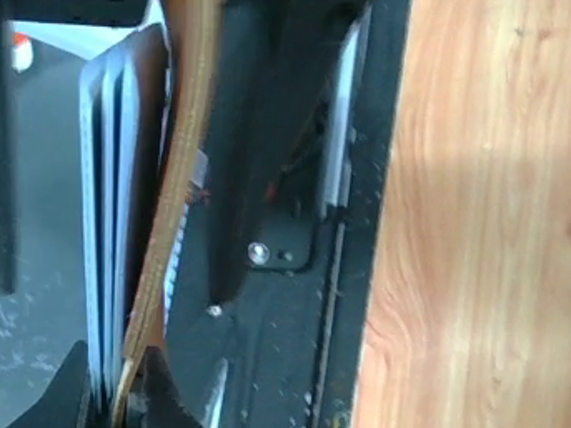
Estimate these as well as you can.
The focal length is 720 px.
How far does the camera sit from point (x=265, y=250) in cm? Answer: About 50.8 cm
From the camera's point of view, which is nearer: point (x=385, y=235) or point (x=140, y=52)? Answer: Point (x=140, y=52)
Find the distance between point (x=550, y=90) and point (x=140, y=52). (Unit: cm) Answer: About 41.7 cm
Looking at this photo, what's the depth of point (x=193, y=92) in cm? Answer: About 11.2 cm
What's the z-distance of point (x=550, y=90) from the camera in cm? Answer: About 48.2 cm
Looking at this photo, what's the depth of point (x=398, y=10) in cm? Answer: About 55.4 cm
